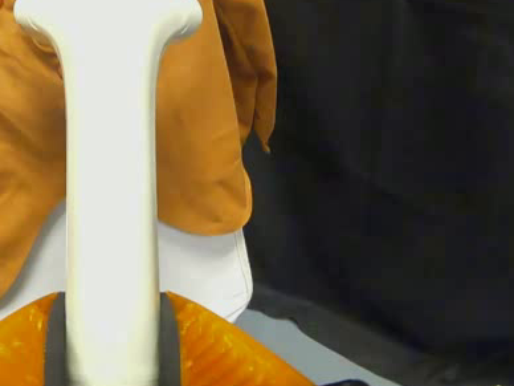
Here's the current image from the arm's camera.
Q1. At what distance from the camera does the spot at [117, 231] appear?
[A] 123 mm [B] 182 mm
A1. [A] 123 mm

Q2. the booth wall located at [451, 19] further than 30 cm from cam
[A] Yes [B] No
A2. [A] Yes

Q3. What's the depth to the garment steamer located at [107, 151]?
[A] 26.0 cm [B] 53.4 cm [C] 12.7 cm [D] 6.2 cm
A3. [C] 12.7 cm

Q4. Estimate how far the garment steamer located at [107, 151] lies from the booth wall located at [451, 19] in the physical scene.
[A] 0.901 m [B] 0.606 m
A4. [B] 0.606 m

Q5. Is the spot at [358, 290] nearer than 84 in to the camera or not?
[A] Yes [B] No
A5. [A] Yes

